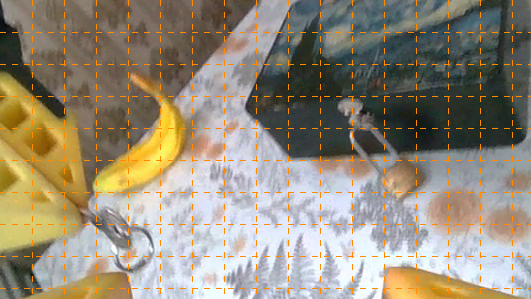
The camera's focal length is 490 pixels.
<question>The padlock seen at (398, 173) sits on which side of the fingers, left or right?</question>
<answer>right</answer>
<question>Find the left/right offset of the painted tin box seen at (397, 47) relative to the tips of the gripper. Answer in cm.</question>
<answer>12.8 centimeters right</answer>
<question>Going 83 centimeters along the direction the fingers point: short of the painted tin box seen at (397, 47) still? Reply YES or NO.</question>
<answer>NO</answer>
